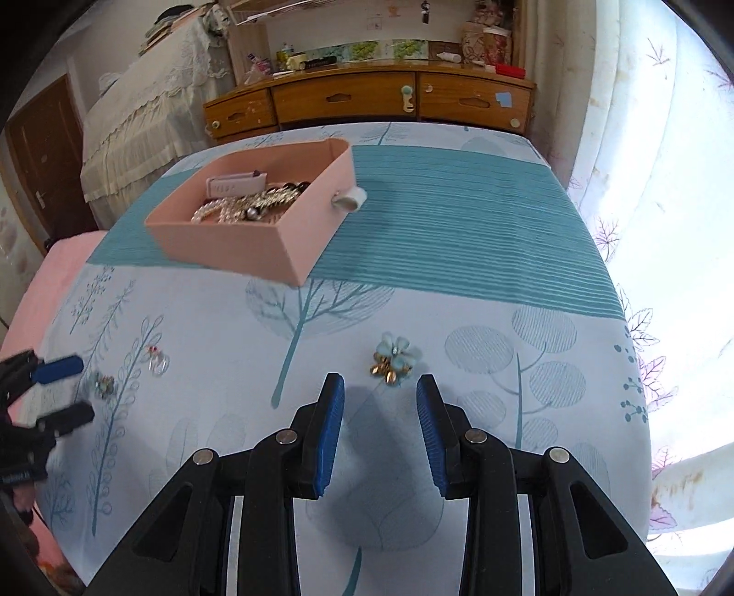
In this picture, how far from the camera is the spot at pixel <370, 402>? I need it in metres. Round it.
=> 0.13 m
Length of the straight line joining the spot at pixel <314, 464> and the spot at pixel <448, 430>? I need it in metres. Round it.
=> 0.04 m
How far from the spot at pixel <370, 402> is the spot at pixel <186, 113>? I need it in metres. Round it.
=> 1.34 m
